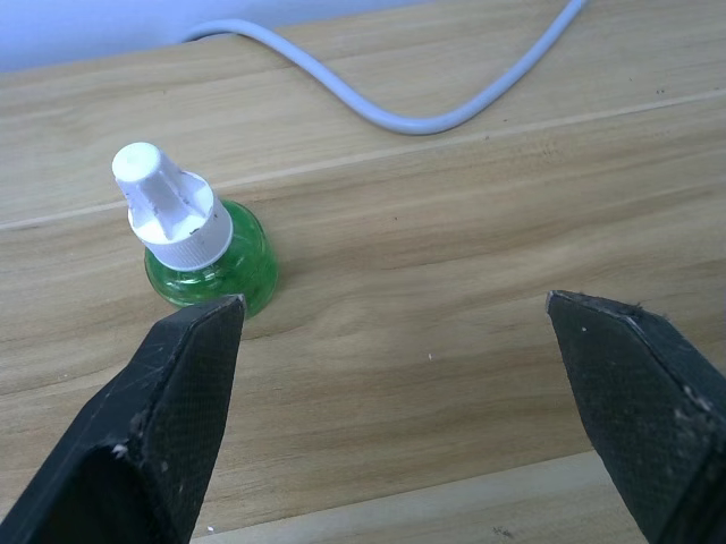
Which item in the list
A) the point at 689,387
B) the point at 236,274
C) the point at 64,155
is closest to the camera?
the point at 689,387

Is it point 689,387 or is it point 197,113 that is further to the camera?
point 197,113

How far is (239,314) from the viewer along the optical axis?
3.88 inches

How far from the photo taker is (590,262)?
6.79 inches

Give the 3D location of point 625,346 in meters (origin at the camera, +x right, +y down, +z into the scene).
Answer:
(0.043, 0.012, 0.073)

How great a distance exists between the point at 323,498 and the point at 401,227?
0.347 ft

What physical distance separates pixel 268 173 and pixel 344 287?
64mm

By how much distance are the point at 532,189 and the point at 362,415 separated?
0.117m

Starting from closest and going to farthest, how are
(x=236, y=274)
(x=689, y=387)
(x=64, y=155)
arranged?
(x=689, y=387), (x=236, y=274), (x=64, y=155)

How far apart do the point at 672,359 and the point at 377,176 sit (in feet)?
0.486

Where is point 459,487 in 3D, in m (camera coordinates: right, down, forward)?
(0.031, 0.068, 0.141)

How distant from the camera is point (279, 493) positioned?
0.147 meters

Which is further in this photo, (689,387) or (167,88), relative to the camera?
(167,88)

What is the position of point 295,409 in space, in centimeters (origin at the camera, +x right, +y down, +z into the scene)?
(-2.4, 4.8, 15.8)

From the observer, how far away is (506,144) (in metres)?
0.203

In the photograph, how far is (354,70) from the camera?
222 mm

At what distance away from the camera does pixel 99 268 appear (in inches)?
6.93

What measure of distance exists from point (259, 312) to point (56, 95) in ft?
0.533

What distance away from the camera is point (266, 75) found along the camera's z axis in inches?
8.77

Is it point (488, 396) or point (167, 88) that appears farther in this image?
point (167, 88)

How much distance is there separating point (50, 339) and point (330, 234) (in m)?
0.112

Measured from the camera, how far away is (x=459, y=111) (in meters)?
0.200

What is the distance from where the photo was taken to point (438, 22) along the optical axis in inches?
9.27
